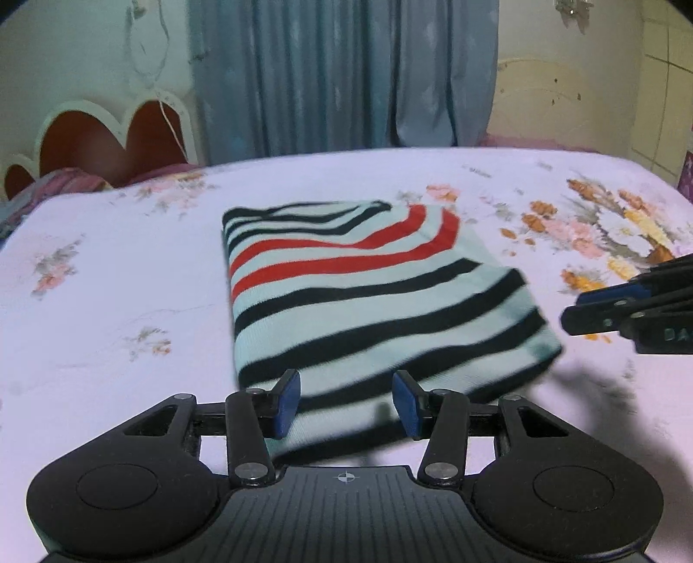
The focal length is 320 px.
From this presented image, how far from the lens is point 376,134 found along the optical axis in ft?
4.836

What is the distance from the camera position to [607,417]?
0.602ft

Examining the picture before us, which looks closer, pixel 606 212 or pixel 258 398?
pixel 258 398

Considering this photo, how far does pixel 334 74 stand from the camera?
1229 mm

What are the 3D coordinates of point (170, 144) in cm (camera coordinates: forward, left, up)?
(127.8, 85.7, 74.5)

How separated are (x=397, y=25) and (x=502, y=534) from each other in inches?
66.89

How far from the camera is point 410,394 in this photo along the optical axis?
0.116 meters

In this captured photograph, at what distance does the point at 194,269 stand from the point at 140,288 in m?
0.069

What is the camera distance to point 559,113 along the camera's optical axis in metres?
1.500

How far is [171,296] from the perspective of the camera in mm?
298

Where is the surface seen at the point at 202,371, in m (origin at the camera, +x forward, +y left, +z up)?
(0.243, 0.118, -0.061)

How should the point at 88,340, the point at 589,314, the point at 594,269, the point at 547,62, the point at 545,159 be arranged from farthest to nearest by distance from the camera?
the point at 547,62 > the point at 545,159 > the point at 594,269 > the point at 88,340 > the point at 589,314

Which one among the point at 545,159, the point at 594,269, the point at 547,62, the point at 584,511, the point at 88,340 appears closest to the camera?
the point at 584,511

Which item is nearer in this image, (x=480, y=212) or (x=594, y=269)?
(x=594, y=269)

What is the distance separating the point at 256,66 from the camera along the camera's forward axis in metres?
1.132

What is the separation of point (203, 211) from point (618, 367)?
0.535 meters

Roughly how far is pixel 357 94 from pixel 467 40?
67.4 cm

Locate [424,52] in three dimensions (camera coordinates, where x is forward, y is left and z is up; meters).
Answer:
(1.194, -0.379, 1.185)

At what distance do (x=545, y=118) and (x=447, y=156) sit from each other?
1659mm

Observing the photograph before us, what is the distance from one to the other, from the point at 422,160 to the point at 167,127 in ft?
4.343

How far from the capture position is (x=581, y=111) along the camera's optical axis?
1496 millimetres

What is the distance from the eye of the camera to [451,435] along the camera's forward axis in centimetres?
7.6

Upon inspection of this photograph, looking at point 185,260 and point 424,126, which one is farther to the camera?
point 424,126
